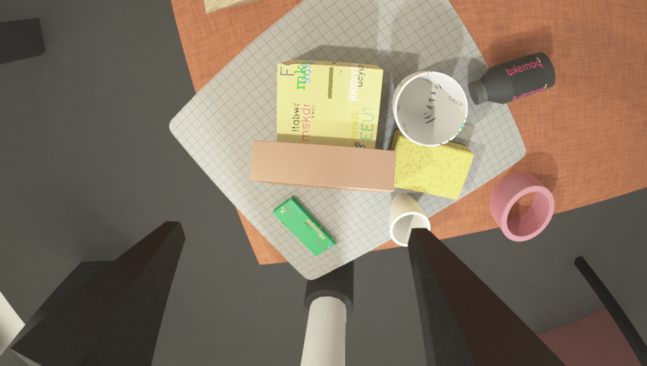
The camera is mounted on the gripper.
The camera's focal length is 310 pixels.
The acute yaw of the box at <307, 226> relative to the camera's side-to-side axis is 50°.
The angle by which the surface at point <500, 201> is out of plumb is 0°.
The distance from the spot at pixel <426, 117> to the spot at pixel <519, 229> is 23.6 cm.
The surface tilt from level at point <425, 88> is 0°.
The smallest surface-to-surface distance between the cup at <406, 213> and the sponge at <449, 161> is 1.6 cm.
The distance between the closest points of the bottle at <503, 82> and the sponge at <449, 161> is 5.9 cm.
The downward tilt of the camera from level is 64°.
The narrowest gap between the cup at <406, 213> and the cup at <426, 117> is 8.9 cm.
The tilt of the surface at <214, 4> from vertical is 66°.
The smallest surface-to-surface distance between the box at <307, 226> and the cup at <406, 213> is 9.8 cm.
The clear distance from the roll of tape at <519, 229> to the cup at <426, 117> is 14.7 cm.
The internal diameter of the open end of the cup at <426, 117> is 7.6 cm.
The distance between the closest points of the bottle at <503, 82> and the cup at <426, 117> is 3.1 cm.
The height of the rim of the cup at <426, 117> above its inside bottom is 7.6 cm.
